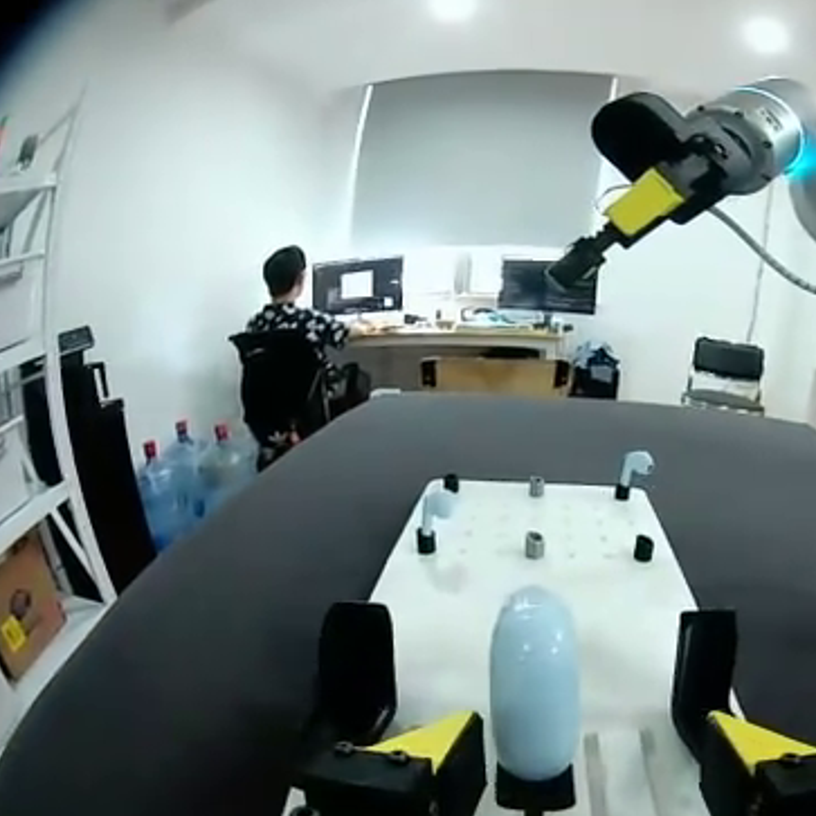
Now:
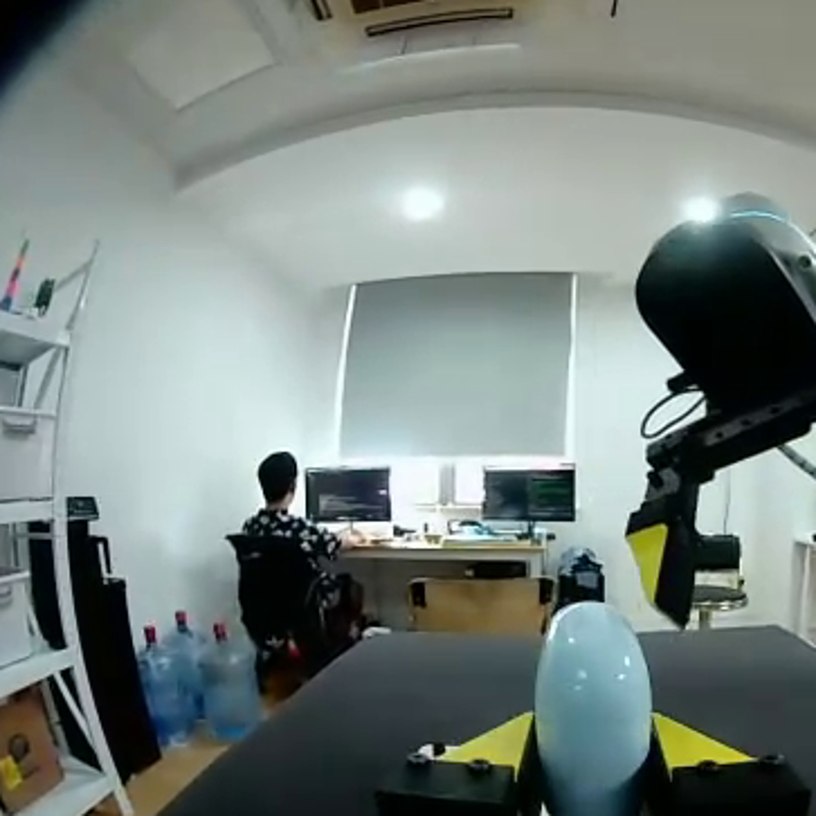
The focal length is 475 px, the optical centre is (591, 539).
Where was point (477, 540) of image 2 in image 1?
[491, 327]
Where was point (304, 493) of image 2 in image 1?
[312, 286]
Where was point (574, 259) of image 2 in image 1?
[615, 63]
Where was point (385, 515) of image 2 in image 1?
[396, 304]
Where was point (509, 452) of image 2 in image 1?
[530, 243]
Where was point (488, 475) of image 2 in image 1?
[507, 264]
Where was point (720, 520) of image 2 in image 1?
[744, 331]
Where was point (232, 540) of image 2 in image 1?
[235, 340]
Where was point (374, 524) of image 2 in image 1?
[384, 313]
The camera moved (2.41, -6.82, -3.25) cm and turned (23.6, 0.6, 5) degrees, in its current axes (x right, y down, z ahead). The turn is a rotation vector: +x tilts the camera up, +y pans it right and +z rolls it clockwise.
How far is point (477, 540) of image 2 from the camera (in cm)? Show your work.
In image 1: (491, 327)
Lens distortion: too large to triangulate
Depth by eye: about 246.0 cm
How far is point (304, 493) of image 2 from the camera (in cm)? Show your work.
In image 1: (312, 286)
Lens distortion: too large to triangulate
Depth by eye: about 258.0 cm
